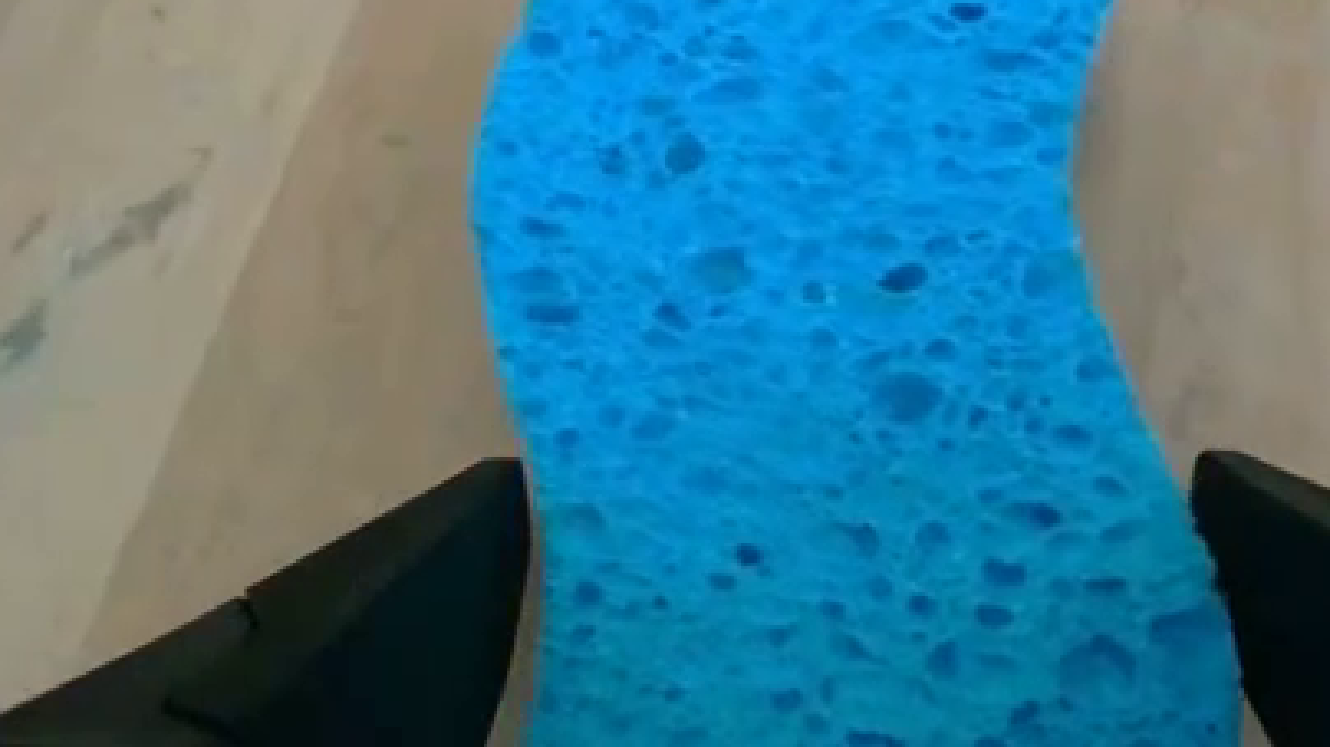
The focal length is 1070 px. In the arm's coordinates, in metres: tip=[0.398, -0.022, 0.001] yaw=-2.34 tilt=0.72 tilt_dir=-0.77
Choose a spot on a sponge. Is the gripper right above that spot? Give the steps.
Sponge: at (844, 363)
Where the gripper would land: (851, 490)
Gap right in the picture ≈ -0.001 m
Gap up in the picture ≈ 0.010 m
Picture right, in the arm's axes = (cos(yaw), sin(yaw)) = (cos(-2.34), sin(-2.34)) = (-0.696, -0.718)
Picture up, in the arm's axes = (-sin(yaw), cos(yaw)) = (0.718, -0.696)
Move = gap right × picture right + gap up × picture up = -0.001 × (-0.696, -0.718) + 0.010 × (0.718, -0.696) = (0.008, -0.006) m
New position = tip + move = (0.398, -0.022) + (0.008, -0.006) = (0.406, -0.028) m
Distance to move = √(0.008² + (-0.006)²) = 0.010 m
Lined up (within 0.02 m)? 0.010 < 0.02, so yes
